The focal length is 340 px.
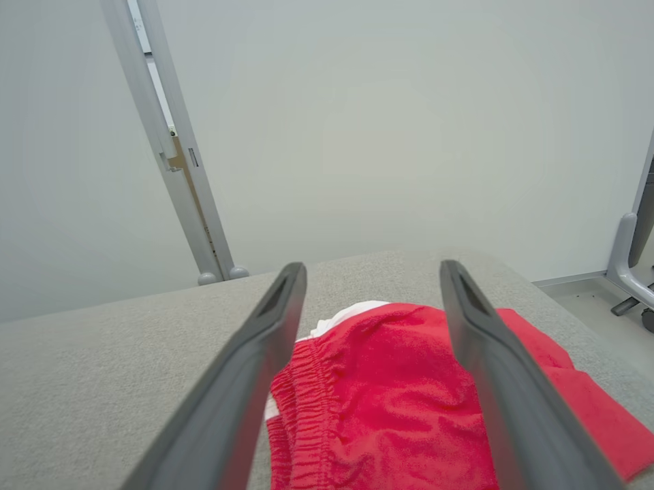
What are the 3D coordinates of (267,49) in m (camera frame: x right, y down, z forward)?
(-0.102, -0.339, 0.587)

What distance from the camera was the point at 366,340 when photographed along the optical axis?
0.701 ft

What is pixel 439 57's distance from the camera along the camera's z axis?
602 mm

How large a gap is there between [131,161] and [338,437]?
0.651 m

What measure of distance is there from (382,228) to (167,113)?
1.545 ft

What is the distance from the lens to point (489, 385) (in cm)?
7.0

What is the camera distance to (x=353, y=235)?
2.468 ft

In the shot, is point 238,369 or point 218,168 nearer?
point 238,369

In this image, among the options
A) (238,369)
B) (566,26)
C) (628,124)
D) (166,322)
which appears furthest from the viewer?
(628,124)

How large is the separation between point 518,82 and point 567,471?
758mm

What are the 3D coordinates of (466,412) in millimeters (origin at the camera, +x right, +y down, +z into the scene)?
(78, 94, 181)

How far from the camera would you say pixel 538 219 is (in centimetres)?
75.9

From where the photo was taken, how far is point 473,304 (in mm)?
87

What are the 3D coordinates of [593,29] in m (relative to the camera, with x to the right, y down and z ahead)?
(0.515, -0.420, 0.584)

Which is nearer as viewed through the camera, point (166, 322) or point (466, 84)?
point (166, 322)

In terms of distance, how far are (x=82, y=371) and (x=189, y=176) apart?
0.428m

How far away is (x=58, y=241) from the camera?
0.702m

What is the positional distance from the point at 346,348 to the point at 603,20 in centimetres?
81.1

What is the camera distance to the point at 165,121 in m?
0.633

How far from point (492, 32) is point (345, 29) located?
274mm

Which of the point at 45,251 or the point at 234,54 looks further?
the point at 45,251

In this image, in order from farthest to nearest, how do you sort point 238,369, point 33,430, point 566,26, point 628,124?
point 628,124, point 566,26, point 33,430, point 238,369

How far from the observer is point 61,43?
0.560 meters
